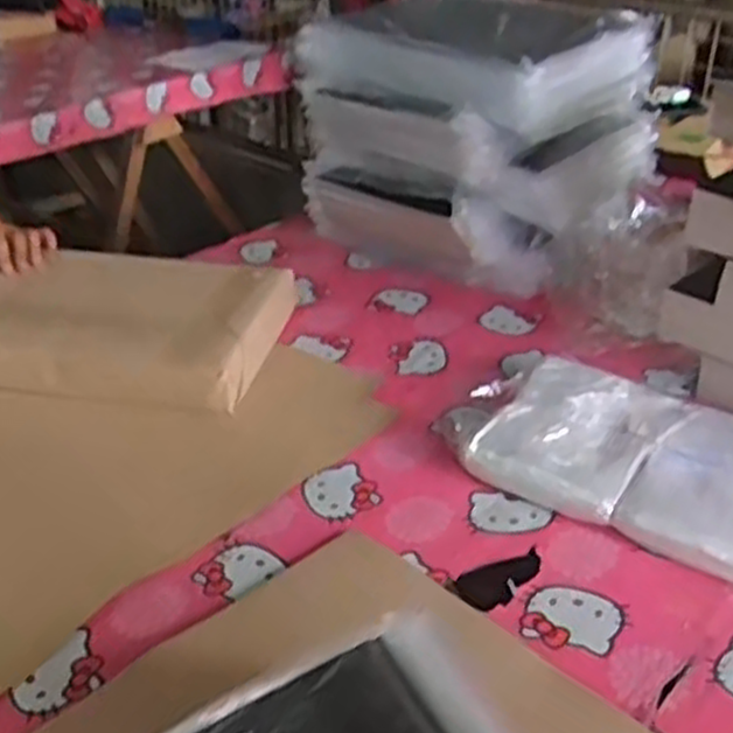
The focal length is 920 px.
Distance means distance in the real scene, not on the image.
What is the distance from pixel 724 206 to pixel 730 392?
0.686 ft

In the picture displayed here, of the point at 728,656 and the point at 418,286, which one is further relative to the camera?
the point at 418,286

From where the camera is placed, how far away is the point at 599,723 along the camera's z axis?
68.2cm

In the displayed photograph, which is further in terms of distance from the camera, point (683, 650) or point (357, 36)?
point (357, 36)

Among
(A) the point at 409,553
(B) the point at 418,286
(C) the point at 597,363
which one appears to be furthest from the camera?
(B) the point at 418,286

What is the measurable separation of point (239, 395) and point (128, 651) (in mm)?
363

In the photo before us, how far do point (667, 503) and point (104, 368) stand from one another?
2.119 feet

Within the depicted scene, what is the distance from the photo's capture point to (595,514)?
34.59 inches

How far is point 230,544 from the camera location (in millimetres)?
879

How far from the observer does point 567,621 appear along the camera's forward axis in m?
0.782

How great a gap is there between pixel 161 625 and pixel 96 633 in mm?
55

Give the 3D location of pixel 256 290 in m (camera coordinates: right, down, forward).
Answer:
(-0.139, -0.096, 1.161)

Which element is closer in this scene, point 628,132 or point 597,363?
point 597,363

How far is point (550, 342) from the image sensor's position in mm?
1188

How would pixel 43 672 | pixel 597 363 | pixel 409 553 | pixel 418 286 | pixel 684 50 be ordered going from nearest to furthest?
1. pixel 43 672
2. pixel 409 553
3. pixel 597 363
4. pixel 418 286
5. pixel 684 50

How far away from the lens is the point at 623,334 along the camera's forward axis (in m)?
1.224

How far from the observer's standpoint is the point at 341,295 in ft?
4.371

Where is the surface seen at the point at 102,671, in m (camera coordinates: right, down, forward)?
(-0.218, 0.252, 0.750)

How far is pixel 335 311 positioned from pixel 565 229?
1.084 ft

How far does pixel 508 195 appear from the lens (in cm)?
120.7

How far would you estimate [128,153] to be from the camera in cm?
262.9

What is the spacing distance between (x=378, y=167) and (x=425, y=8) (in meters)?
0.328

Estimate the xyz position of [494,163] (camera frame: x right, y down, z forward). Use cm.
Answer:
(16.1, -25.5, 117.5)
